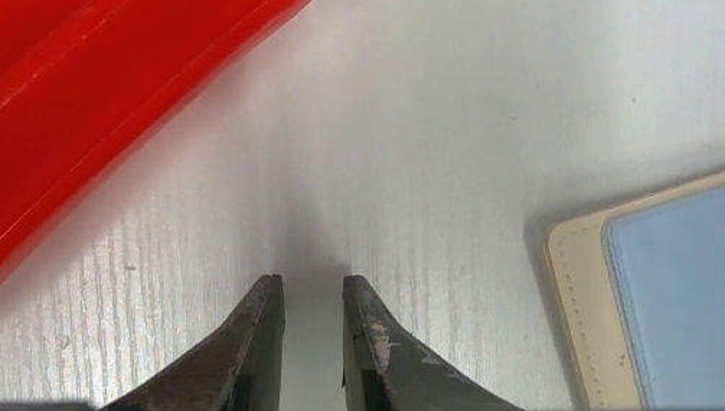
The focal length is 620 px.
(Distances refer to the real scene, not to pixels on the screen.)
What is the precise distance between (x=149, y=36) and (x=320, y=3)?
5.5 cm

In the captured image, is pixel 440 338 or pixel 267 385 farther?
pixel 440 338

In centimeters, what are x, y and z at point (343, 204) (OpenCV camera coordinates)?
(-0.5, 0.0, 15.4)

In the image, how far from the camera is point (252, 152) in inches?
5.97

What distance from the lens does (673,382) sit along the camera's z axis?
16.3 cm

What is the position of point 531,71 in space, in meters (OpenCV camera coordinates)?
(0.042, -0.034, 0.161)

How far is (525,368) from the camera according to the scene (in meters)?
0.159

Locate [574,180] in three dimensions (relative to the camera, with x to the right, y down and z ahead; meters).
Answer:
(0.053, -0.006, 0.162)

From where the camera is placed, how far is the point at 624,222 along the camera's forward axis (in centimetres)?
16.2

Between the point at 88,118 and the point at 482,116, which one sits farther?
the point at 482,116

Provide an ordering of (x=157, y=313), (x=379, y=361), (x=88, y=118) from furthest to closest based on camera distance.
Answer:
(x=157, y=313) > (x=88, y=118) > (x=379, y=361)

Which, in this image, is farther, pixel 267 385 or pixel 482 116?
pixel 482 116

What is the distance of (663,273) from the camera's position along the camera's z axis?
164 mm

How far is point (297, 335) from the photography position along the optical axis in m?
0.152

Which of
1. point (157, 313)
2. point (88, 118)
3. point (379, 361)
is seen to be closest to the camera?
point (379, 361)

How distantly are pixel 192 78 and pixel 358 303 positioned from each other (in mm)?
54

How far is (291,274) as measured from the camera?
0.499 feet

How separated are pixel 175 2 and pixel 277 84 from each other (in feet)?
0.144

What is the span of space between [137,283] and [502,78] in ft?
0.341

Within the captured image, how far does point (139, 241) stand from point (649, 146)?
0.131m

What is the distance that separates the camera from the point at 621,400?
0.161 m

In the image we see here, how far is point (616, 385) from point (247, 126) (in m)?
0.113

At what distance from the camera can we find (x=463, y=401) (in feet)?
0.251
